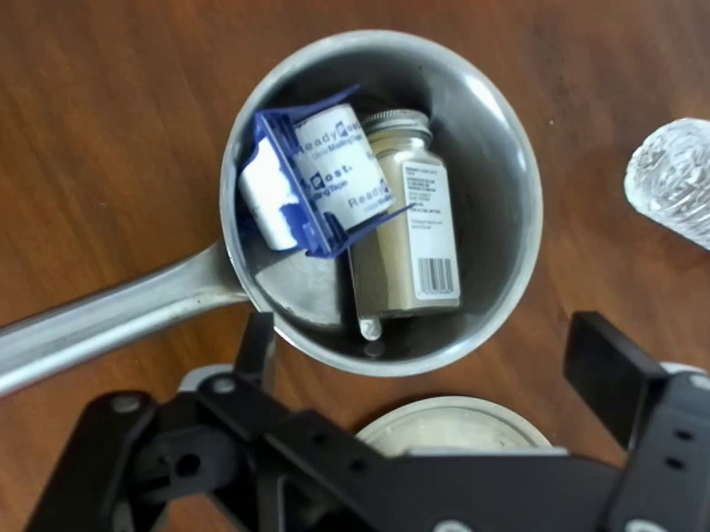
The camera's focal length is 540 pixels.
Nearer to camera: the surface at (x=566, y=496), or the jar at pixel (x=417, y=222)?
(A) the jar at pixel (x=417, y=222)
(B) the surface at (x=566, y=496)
(B)
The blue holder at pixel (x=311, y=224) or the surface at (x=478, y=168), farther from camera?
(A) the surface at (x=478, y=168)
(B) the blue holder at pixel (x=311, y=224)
(A)
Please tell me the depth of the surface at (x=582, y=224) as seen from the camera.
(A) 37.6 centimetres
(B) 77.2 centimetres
(A)
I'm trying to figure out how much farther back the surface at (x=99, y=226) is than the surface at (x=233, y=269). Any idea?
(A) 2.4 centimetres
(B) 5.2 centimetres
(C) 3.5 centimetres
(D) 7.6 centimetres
(B)
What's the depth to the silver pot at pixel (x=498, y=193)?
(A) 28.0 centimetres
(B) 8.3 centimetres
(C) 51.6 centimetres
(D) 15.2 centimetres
(A)
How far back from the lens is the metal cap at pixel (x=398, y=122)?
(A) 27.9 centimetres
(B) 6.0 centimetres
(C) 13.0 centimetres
(A)
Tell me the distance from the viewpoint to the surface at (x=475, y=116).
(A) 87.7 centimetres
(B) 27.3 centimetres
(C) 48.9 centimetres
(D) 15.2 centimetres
(B)
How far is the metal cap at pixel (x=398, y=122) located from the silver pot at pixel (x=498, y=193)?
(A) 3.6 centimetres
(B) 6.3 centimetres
(B)
